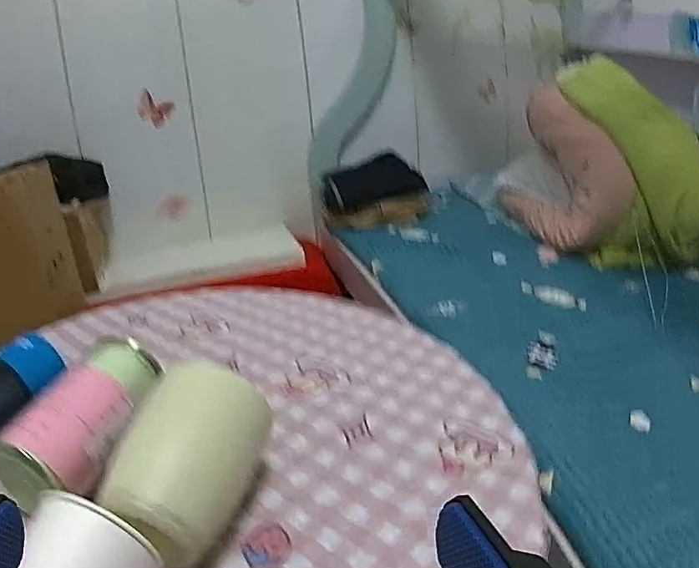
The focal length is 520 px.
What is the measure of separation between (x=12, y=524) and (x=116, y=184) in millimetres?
1711

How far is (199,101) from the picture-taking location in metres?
1.591

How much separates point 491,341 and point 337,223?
78.1 cm

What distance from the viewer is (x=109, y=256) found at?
1.654m

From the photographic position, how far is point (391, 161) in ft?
5.449

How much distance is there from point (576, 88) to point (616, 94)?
0.130m

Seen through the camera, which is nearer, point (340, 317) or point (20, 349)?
point (20, 349)

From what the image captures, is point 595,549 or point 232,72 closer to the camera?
point 595,549

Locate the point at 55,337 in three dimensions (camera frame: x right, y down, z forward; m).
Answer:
(-0.319, 0.053, 0.496)

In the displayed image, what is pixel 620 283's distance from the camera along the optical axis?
1219 mm

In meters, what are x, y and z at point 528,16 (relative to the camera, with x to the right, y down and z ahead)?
(0.770, -1.072, 1.790)

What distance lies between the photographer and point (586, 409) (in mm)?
784

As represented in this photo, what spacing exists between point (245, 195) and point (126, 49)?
651 millimetres

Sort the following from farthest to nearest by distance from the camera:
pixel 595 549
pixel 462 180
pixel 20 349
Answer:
pixel 462 180 → pixel 595 549 → pixel 20 349

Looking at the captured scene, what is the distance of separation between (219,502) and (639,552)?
0.571m

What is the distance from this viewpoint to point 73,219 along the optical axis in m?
1.298

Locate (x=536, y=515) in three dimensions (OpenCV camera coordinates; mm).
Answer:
(117, 128, 268)

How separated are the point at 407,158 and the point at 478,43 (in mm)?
552

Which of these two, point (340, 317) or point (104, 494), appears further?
point (340, 317)

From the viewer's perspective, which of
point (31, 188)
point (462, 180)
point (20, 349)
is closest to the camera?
point (20, 349)

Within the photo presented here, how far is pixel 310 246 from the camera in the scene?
178.1 centimetres

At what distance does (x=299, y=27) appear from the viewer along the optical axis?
159.8 centimetres

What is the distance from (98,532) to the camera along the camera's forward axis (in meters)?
0.190
